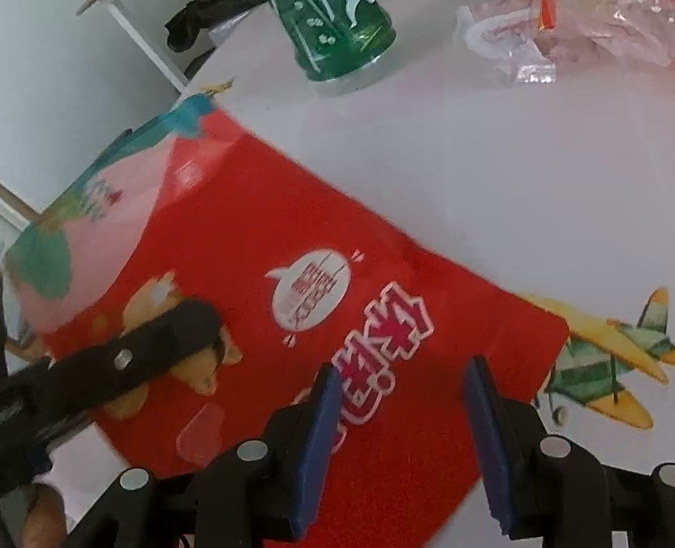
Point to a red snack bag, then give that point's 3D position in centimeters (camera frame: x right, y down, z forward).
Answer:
[298, 234], at (-1.6, -1.5, 16.0)

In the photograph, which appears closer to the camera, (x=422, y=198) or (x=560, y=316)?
(x=560, y=316)

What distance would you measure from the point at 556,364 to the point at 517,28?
15.9 cm

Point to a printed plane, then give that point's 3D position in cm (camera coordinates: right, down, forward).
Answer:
[609,360], at (8.0, 2.6, 10.0)

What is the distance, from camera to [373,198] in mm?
184

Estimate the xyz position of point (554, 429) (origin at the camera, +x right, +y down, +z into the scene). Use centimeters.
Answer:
(6.1, 4.6, 10.0)

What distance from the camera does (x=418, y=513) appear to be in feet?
0.342

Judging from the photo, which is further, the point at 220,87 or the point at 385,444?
the point at 220,87

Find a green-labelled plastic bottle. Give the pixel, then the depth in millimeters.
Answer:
[324, 3], 196 millimeters

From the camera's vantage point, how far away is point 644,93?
5.43 inches

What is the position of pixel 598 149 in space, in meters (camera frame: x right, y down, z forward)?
(0.106, -0.053, 0.138)

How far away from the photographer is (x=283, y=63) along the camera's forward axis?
33.7 centimetres

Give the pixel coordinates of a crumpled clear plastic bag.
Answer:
(635,10)

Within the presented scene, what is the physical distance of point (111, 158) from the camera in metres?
0.167

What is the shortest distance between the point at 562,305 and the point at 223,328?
0.119 metres

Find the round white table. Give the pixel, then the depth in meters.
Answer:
(668, 201), 0.111 meters

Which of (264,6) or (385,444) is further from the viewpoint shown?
(264,6)

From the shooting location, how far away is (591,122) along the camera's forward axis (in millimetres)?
146

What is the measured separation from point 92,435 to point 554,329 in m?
0.255

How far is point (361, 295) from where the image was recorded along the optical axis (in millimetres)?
144

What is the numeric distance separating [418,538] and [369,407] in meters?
0.045

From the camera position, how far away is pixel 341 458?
120mm
